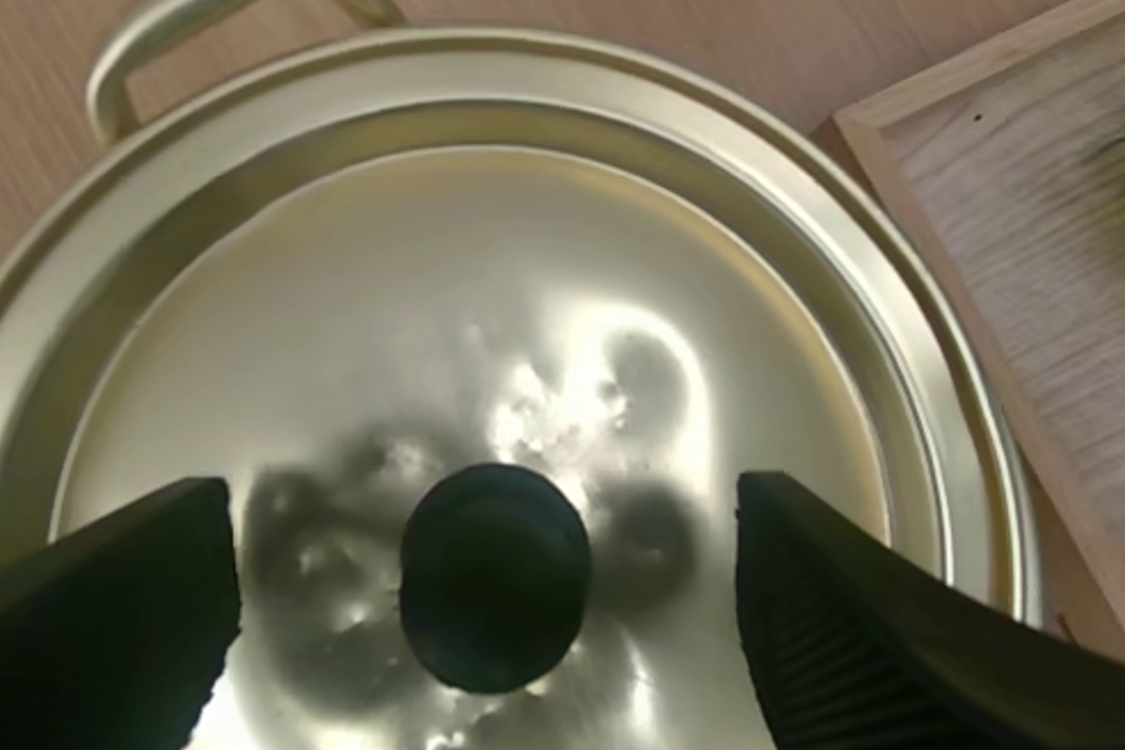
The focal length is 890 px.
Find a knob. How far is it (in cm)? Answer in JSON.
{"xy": [497, 577], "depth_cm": 12.1}
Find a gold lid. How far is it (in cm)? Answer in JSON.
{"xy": [520, 293], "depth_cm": 14.7}
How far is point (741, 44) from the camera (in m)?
0.235
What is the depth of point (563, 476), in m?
0.139
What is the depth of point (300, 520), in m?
0.137
